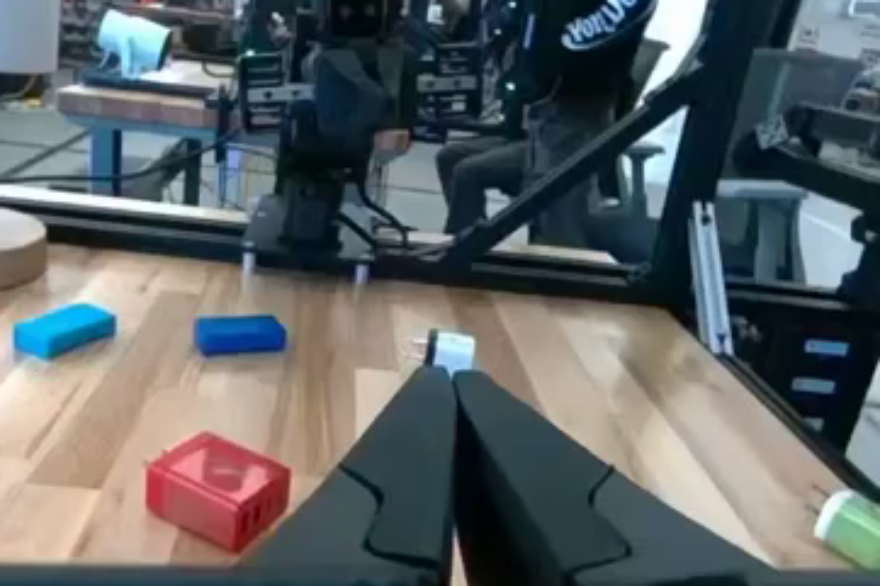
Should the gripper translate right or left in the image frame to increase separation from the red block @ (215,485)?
Right.
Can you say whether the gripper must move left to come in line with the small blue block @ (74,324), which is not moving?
Yes.
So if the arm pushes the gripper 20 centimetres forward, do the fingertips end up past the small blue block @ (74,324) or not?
No.
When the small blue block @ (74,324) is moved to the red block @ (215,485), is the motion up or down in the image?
Down.
